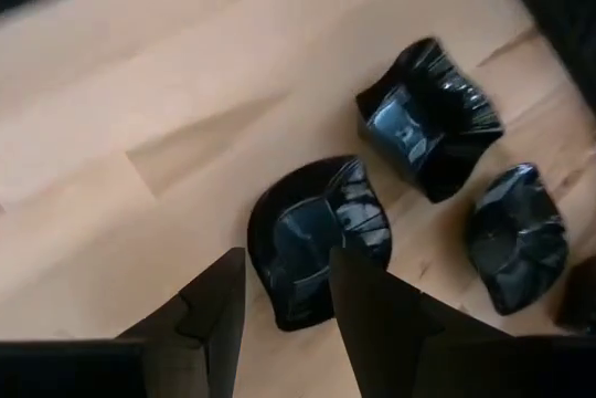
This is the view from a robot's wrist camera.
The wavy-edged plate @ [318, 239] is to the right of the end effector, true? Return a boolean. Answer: true
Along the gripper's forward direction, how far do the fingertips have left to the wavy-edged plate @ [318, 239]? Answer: 9 centimetres
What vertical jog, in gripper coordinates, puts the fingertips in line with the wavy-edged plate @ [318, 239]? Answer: 4 centimetres down
